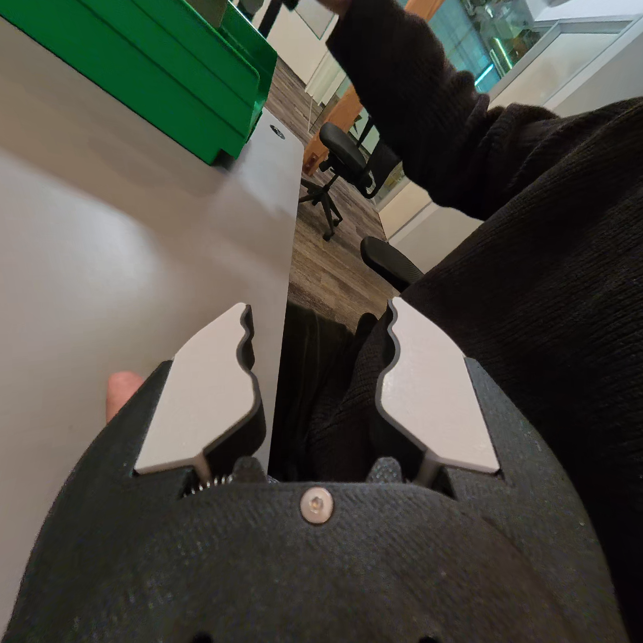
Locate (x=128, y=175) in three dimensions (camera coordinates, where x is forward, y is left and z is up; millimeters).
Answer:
(211, 151, 114)

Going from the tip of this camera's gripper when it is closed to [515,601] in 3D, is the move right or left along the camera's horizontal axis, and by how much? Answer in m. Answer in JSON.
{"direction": "right", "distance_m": 0.029}

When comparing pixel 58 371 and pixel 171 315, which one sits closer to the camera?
pixel 58 371

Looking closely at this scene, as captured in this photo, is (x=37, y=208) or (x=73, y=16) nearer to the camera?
(x=37, y=208)

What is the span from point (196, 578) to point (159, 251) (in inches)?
7.84

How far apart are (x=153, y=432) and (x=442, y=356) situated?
86 millimetres

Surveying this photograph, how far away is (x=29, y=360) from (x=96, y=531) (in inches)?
4.30

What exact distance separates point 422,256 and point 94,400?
328.2 cm

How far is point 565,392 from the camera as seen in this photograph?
19.0 centimetres

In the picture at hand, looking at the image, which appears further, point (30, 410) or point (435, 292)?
point (435, 292)

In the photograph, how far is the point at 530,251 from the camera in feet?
0.783

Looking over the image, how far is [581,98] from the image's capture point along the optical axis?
220.3 cm

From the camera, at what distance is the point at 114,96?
0.251 metres

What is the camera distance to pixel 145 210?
20.3cm

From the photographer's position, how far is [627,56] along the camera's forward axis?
2.024 metres

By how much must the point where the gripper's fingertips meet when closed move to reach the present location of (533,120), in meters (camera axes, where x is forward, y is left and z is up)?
(0.184, -0.258, 0.235)

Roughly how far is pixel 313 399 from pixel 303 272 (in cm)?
147.2

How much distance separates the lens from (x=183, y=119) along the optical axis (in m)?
0.261

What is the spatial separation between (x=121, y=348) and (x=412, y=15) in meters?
0.474

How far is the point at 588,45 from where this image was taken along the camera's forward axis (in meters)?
2.350

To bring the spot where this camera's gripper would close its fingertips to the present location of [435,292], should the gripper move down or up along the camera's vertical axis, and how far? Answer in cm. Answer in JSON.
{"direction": "up", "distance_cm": 2.1}

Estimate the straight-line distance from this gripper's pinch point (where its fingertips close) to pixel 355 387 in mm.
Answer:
151

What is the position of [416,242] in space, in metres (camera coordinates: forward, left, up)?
(3.030, -1.062, 0.886)

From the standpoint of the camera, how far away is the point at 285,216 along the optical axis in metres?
0.352

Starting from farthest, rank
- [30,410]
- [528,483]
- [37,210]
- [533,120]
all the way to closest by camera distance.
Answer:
[533,120]
[37,210]
[30,410]
[528,483]

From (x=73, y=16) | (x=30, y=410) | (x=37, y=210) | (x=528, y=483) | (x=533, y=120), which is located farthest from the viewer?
(x=533, y=120)

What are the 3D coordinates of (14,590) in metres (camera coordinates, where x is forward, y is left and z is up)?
(0.085, 0.097, -0.085)
